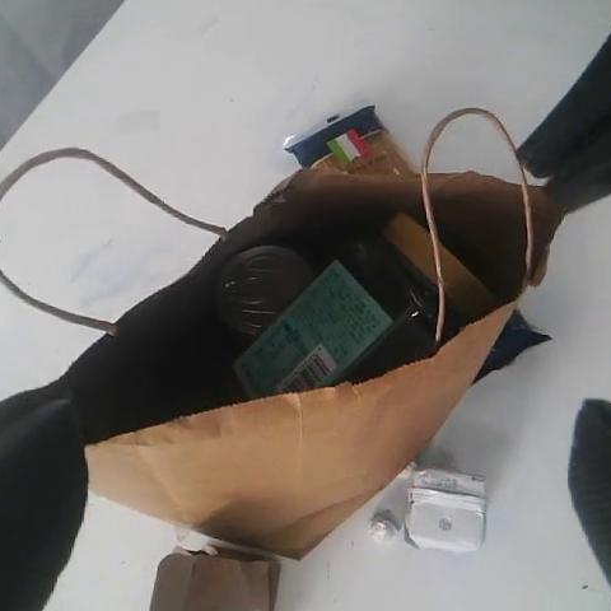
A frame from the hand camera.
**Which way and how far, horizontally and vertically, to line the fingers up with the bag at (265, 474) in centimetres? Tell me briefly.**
3.1 centimeters to the left and 13.9 centimeters down, roughly.

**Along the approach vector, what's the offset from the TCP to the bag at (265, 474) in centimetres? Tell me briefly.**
Roughly 16.9 centimeters ahead of the tips.

